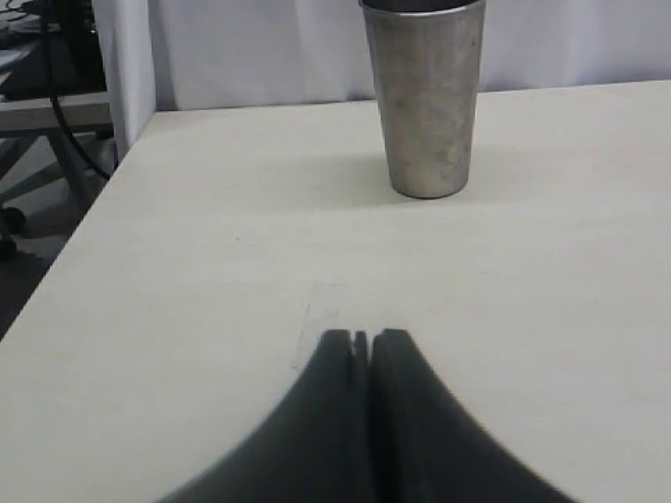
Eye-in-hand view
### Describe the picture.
A silvery metal cup-like container stands near the back edge of a pale table, with a light curtain behind it and dark gripper fingers in the foreground.

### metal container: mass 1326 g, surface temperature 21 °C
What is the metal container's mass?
1326 g

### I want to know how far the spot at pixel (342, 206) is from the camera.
roughly 52.0 cm

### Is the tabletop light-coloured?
Yes, the tabletop is a pale, off-white colour.

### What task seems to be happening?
The gripper seems to be getting ready to reach for the metal container on the table.

